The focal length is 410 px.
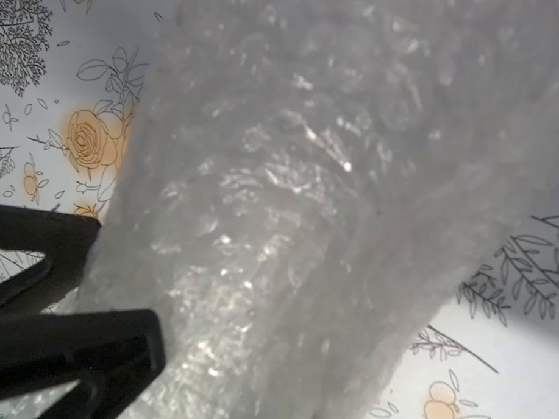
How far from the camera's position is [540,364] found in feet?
0.396

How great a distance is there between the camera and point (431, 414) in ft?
0.454

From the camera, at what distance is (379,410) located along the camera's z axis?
147 mm

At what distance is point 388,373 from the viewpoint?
143 mm

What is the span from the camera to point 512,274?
4.80 inches

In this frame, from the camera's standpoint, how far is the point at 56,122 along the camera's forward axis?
21.6cm

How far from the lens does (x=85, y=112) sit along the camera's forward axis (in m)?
0.205

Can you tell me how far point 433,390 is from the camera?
0.137 m

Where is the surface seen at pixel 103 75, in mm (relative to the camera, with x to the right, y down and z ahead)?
(-80, -57, 196)

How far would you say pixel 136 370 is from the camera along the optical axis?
7.9 cm
